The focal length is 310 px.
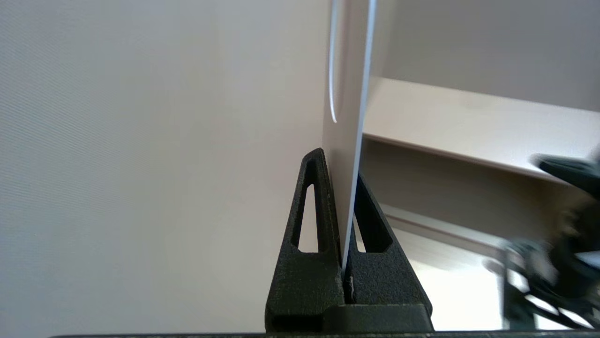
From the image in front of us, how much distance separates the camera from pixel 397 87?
46.78 inches

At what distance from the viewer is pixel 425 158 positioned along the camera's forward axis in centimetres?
134.2

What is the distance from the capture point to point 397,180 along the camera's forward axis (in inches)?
49.94

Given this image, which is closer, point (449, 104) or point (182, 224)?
point (182, 224)

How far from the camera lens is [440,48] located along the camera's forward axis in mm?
1082

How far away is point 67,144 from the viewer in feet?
0.694

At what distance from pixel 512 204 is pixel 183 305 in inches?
49.19

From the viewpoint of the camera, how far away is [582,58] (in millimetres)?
943

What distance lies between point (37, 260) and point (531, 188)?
1477 mm

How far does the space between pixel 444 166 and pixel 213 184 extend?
3.874ft

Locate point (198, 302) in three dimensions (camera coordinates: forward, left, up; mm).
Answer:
(410, 137, -176)

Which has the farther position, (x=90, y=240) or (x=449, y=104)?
(x=449, y=104)

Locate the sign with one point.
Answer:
(349, 141)

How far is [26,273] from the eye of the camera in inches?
8.08

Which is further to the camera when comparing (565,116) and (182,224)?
(565,116)

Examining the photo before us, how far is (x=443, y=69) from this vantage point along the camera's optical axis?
3.668 ft

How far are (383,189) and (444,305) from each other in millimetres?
467

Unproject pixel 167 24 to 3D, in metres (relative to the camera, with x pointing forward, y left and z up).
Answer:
(0.268, 0.118, 0.132)
